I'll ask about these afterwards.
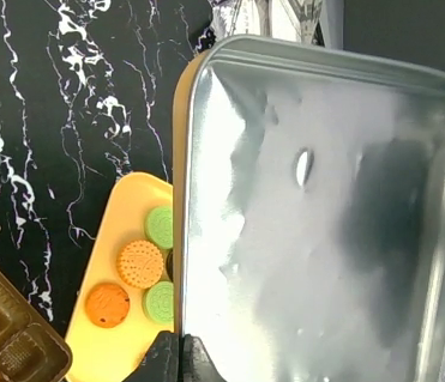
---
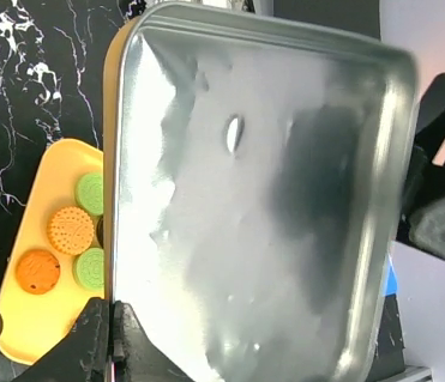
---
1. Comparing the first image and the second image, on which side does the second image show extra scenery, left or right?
right
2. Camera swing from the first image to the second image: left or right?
right
